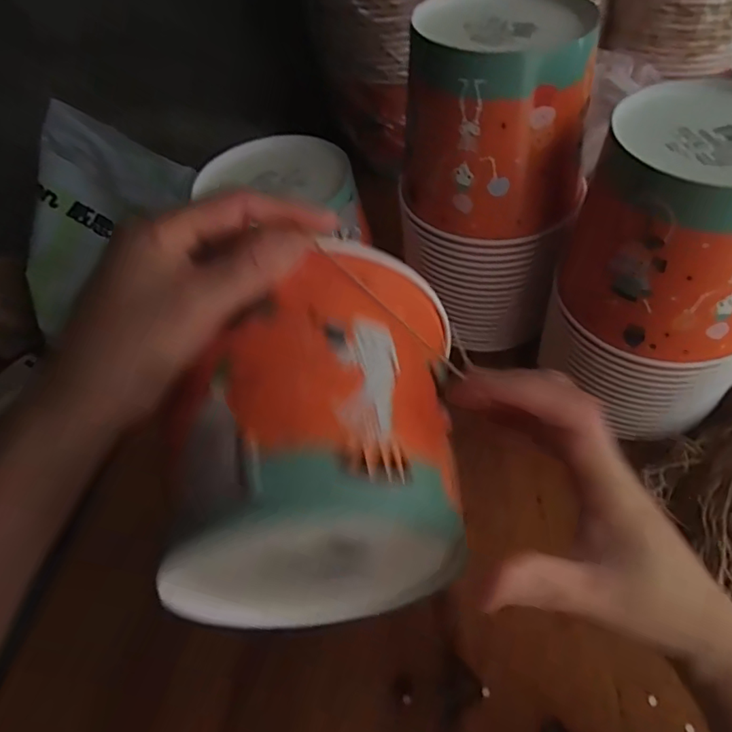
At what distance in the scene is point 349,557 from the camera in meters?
0.238

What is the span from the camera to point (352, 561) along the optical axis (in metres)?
0.241

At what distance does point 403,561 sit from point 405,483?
0.216ft

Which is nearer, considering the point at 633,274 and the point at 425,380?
the point at 425,380

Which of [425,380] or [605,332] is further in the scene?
[605,332]

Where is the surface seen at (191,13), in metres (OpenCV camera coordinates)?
(-0.252, -0.517, 0.782)

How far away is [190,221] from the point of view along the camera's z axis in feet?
0.733

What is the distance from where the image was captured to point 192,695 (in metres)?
0.367

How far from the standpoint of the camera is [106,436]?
24.3cm

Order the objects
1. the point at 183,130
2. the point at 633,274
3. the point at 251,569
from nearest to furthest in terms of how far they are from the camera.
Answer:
the point at 251,569 → the point at 633,274 → the point at 183,130

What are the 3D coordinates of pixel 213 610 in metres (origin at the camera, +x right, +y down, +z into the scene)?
(-0.067, 0.109, 0.238)

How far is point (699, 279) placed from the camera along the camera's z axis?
0.977 feet

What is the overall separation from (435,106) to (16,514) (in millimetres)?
340

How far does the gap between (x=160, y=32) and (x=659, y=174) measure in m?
0.783

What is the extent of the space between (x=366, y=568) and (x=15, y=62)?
3.936ft

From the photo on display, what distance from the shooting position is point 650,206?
28.9 cm

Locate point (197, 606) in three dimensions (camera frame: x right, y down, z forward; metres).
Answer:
(-0.072, 0.105, 0.232)

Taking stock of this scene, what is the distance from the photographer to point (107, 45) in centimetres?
76.1

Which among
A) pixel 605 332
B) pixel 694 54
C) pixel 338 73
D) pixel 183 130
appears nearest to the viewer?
pixel 605 332

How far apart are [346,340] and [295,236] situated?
55mm

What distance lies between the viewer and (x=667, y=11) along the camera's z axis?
49.2 cm

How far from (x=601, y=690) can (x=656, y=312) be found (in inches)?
10.06

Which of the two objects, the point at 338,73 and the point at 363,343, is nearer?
the point at 363,343
